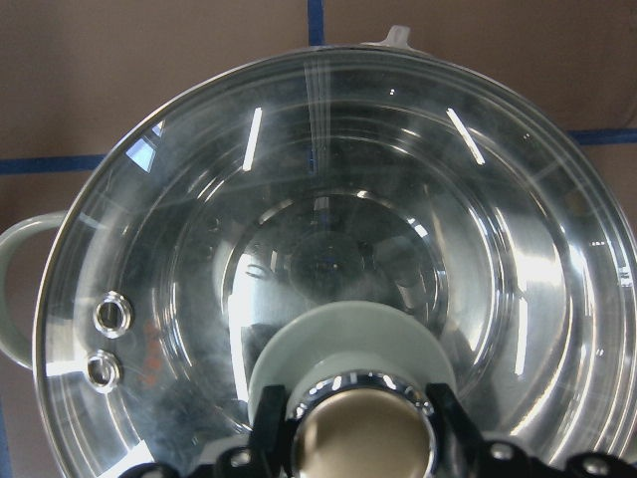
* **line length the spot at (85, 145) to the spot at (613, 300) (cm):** 30.8
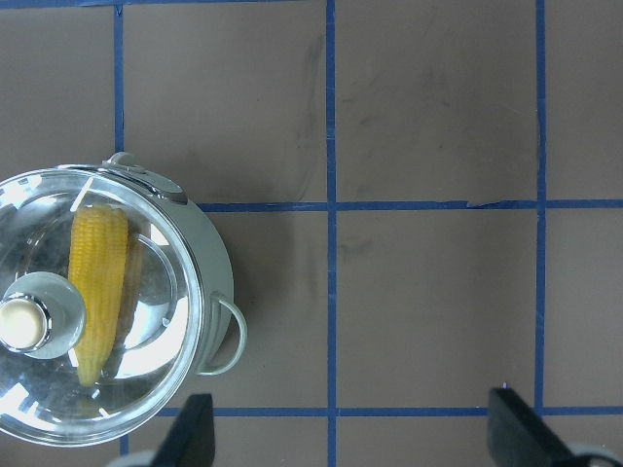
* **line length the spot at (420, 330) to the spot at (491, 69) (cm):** 30.5
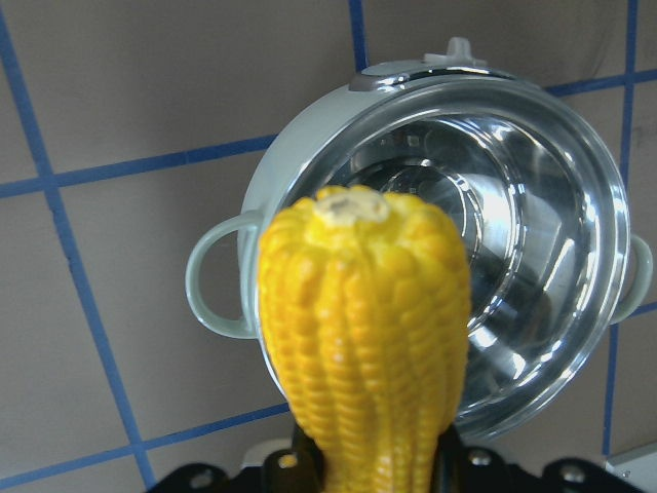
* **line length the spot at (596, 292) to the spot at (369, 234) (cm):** 27.3
